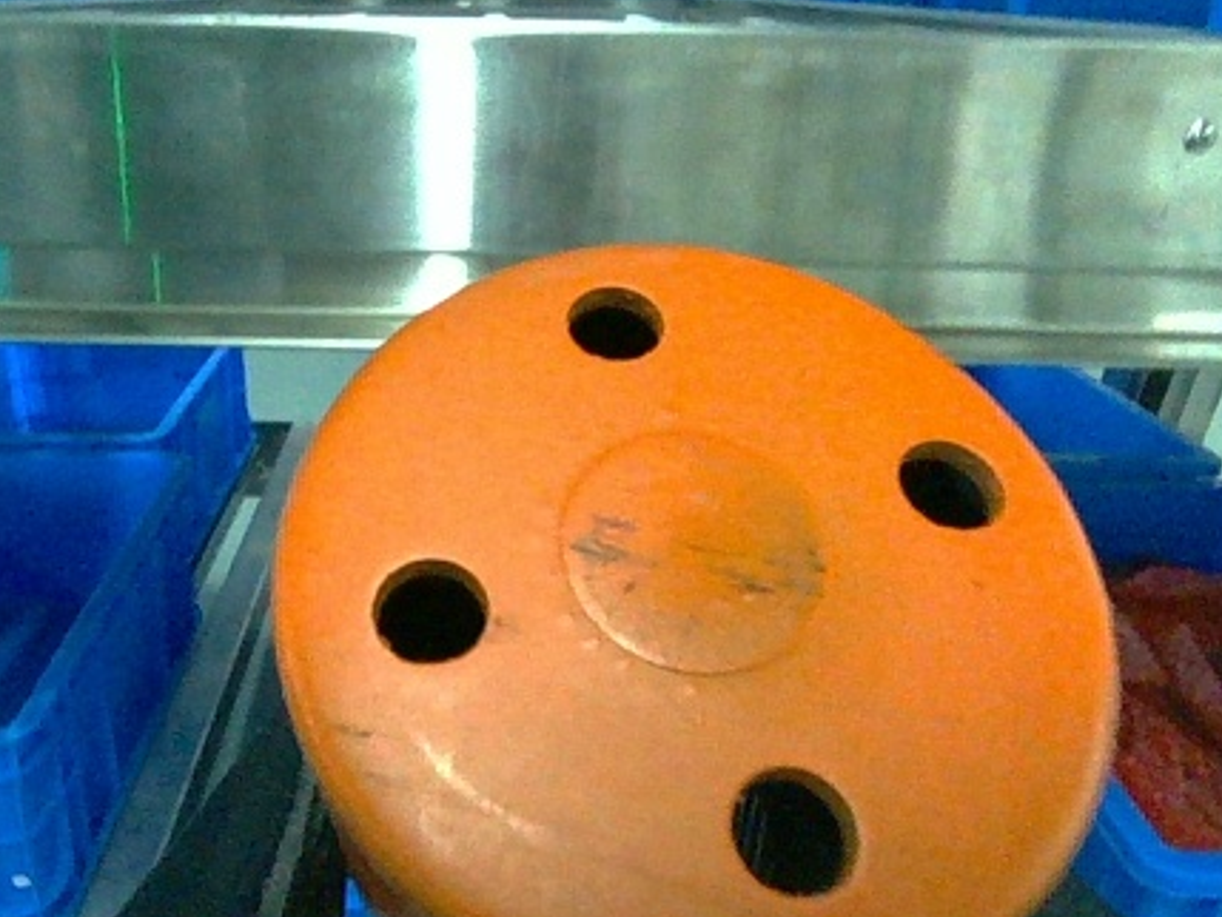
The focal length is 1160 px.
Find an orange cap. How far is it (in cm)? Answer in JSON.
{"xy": [696, 585], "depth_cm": 6.3}
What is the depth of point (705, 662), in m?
0.063
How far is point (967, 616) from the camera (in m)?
0.064
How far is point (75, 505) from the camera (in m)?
1.020
